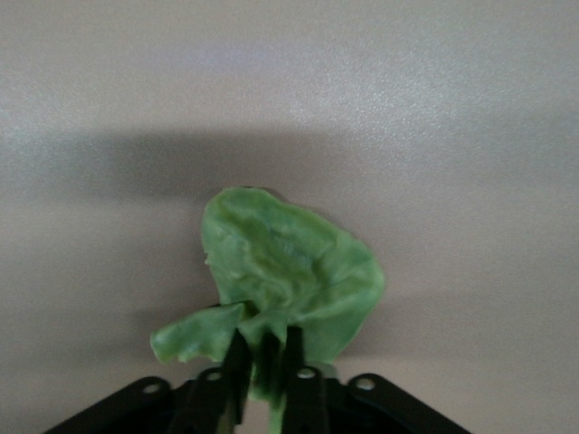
Q1. Taking depth into account, what's the distance between the spot at pixel (329, 53) and the spot at pixel (303, 58) in cm? Format: JSON
A1. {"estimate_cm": 1.1}

Q2. Please tell me the depth of the spot at pixel (286, 28) as seen from the camera. Give it in cm. Format: JSON
A2. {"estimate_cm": 13.9}

Q3. Less than 30 cm between the lens and the spot at pixel (543, 262)? Format: JSON
A3. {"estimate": true}

Q4. What's the camera's distance to the spot at pixel (329, 53) in cm? Format: JSON
A4. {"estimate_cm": 14.0}

Q5. Is the camera more than 6.1 cm away from the spot at pixel (101, 27)? Format: JSON
A5. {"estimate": true}

Q6. The spot at pixel (99, 78) is how far from the spot at pixel (101, 27) in cm? Format: JSON
A6. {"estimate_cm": 2.0}

Q7. Tell me the distance from the camera to the spot at pixel (303, 58). Give it in cm. Format: JSON
A7. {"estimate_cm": 14.1}

Q8. Could you work out the distance between the spot at pixel (286, 28) and the spot at pixel (543, 262) in cm? Format: JSON
A8. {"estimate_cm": 15.2}

